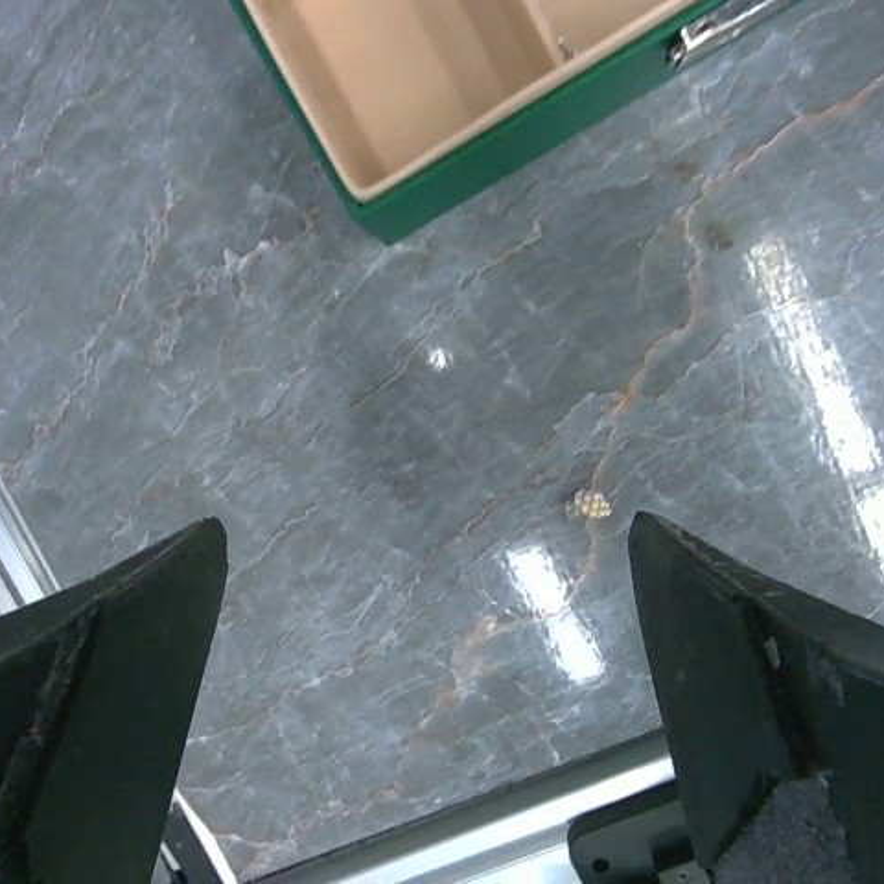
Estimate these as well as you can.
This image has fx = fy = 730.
### Estimate the camera's range to the green jewelry box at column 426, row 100.
1. 0.516 meters
2. 0.114 meters
3. 0.243 meters
4. 0.054 meters
3

